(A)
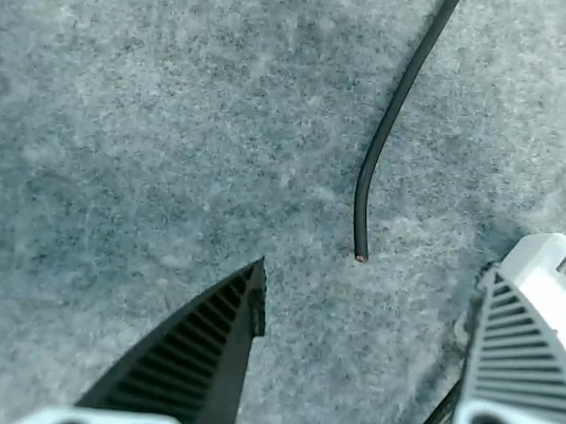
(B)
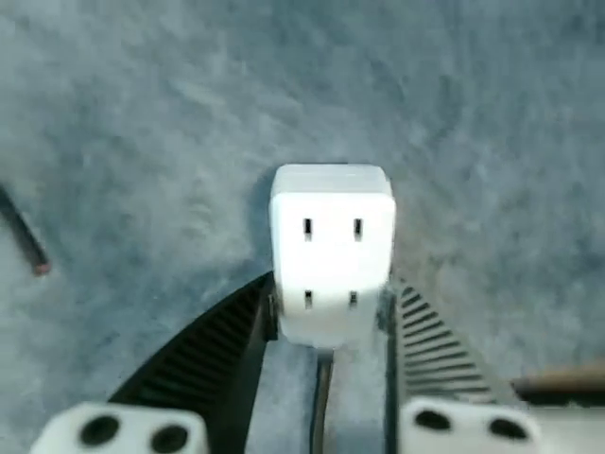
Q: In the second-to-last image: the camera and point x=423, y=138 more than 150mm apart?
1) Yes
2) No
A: 1)
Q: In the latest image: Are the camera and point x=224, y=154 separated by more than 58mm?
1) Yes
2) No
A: 1)
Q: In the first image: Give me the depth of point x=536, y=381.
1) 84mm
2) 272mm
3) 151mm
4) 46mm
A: 1)
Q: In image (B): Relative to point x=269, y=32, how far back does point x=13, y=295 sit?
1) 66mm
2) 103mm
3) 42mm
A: 3)
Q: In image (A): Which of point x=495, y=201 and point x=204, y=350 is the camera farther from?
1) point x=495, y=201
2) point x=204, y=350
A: 1)
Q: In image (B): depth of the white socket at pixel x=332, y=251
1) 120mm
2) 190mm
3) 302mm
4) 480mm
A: 1)
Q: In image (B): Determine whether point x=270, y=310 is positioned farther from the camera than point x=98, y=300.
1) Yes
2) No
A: 2)
